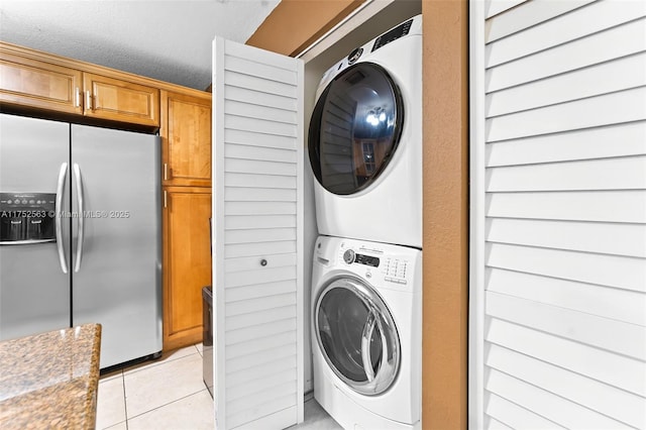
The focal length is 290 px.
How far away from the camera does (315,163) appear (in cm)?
161

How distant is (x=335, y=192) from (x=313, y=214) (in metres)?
0.31

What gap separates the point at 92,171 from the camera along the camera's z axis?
2.00 m

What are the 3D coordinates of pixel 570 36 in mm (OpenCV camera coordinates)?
(555, -399, 643)

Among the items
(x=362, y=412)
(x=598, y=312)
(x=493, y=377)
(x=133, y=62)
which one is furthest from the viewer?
(x=133, y=62)

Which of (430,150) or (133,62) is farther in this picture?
(133,62)

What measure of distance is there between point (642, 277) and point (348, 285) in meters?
0.97

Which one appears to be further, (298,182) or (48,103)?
(48,103)

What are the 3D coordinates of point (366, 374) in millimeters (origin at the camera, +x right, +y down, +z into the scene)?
(199, 724, 1299)

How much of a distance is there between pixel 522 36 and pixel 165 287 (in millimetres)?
2645

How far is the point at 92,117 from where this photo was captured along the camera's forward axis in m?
2.12

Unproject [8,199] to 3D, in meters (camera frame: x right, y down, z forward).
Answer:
(-1.93, -0.10, 1.76)

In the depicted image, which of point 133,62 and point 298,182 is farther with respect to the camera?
point 133,62

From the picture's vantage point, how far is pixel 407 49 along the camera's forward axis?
1.14 metres

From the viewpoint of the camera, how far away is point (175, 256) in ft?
7.88

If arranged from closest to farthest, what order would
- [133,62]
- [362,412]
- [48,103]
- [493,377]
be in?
[493,377] < [362,412] < [48,103] < [133,62]

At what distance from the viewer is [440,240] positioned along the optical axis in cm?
89

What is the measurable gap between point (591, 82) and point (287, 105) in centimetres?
119

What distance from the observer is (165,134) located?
92.7 inches

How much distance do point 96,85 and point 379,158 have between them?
7.24 ft

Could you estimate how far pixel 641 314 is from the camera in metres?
0.57

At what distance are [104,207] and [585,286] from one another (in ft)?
8.48

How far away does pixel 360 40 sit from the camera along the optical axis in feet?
5.86
